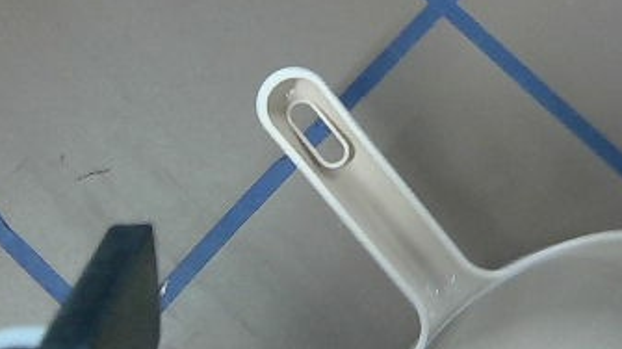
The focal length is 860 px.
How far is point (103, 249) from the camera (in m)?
0.14
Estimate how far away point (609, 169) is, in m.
0.44
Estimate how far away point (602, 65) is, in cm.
45.6
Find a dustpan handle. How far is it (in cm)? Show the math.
Pixel: (349, 173)
Endpoints: (278, 72), (457, 307)
Size in pixels = sqrt((457 - 278)**2 + (307 - 72)**2) = 295 px
Physical size ~ 14.8 cm
Depth = focal length * physical size / size in pixels = 860 * 14.8 / 295 = 43.1 cm
